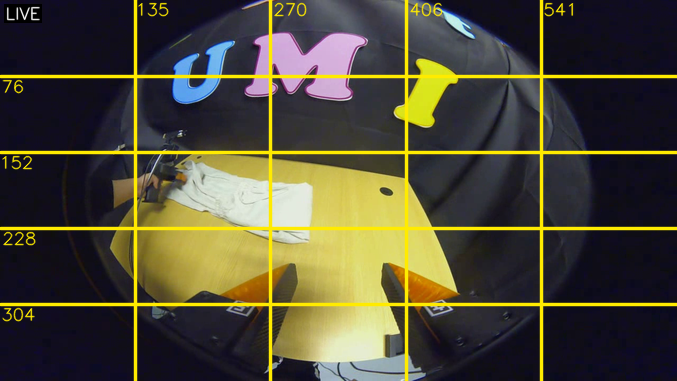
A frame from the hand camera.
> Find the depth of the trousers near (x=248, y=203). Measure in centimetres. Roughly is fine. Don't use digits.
forty-four centimetres
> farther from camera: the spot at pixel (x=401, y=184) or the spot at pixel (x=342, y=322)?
the spot at pixel (x=401, y=184)
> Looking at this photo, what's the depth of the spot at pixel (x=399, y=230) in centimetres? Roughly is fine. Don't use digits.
forty-eight centimetres
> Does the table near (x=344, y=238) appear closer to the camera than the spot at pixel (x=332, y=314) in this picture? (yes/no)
no
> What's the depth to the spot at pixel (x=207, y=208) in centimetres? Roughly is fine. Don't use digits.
forty-one centimetres
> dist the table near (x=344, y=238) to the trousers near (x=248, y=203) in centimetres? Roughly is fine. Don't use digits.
twenty-nine centimetres
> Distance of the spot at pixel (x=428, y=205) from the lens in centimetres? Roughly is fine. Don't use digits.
seventy-three centimetres
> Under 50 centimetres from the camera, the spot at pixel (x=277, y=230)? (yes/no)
yes
